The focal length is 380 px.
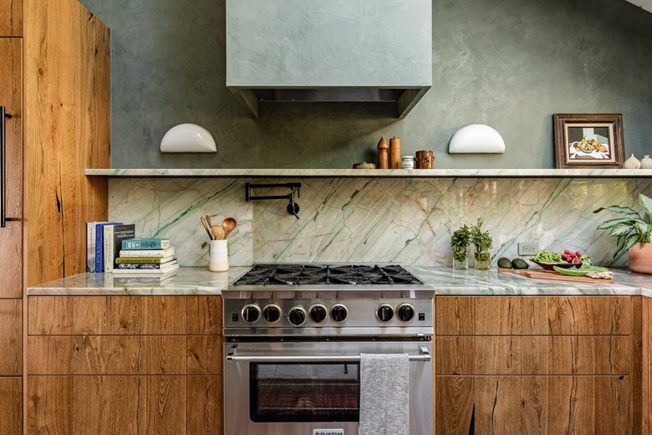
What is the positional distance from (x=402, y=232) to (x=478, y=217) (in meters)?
0.48

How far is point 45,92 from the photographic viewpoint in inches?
69.6

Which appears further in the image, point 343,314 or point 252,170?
point 252,170

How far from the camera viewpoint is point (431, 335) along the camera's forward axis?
163 centimetres

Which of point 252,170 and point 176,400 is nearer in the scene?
point 176,400

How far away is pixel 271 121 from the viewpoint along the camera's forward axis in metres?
2.33

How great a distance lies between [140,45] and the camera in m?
2.33

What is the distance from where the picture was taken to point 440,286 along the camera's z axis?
1673 millimetres

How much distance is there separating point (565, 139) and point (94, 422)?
9.52 ft

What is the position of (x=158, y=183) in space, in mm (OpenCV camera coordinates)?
(-1040, -210, 2328)

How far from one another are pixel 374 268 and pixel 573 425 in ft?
3.74

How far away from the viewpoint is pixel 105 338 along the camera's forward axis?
5.33 feet

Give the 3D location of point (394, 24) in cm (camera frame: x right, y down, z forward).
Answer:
(32, -92, 179)

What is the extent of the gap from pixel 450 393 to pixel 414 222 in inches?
39.6

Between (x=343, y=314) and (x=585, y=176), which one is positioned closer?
(x=343, y=314)

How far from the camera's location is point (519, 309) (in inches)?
64.9

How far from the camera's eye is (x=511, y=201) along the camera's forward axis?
2.32 meters

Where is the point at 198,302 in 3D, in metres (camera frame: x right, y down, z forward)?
(-0.56, 0.37, 1.64)

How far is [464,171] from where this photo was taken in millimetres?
2037

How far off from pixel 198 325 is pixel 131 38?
6.06 feet

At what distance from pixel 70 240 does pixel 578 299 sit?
8.07 ft
